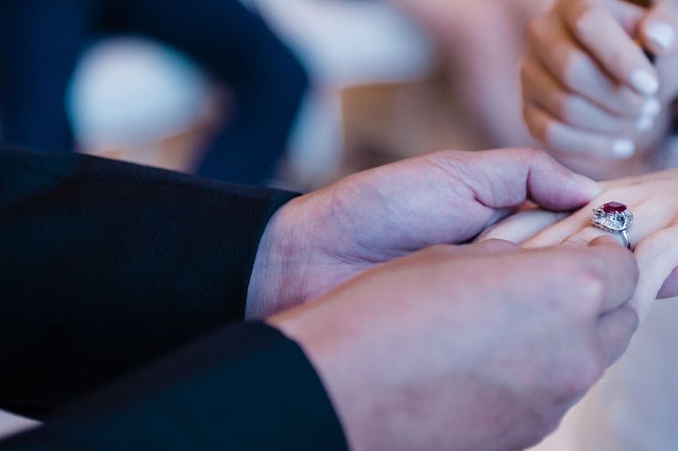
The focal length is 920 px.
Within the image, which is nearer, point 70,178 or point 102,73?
point 70,178

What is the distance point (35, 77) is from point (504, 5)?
4.57 ft

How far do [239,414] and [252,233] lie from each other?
31cm

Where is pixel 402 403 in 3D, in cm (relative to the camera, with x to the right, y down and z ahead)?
(4, 11, 55)

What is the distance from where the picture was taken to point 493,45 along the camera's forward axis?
2.72m

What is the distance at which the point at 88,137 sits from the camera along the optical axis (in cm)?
252

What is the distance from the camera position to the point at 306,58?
8.90 ft

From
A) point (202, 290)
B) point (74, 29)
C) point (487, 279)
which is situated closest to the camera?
point (487, 279)

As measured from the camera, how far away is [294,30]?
2724 millimetres

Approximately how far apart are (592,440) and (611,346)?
61 centimetres

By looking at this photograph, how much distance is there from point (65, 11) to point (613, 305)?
6.64 feet

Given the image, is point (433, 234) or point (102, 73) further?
point (102, 73)

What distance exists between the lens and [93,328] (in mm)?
813

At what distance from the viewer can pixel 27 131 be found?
233 centimetres

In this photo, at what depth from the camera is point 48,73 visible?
2312 millimetres

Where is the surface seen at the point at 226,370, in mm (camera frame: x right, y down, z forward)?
(-63, 82, 527)

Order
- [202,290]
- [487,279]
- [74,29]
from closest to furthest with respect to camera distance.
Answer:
[487,279]
[202,290]
[74,29]

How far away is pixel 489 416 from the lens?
0.57 meters

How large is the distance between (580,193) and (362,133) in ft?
8.21

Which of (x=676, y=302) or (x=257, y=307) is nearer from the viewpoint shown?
(x=257, y=307)

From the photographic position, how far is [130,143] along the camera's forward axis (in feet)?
9.04

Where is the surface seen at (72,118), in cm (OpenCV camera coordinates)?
(-67, -27, 240)

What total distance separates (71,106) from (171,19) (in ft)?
1.13
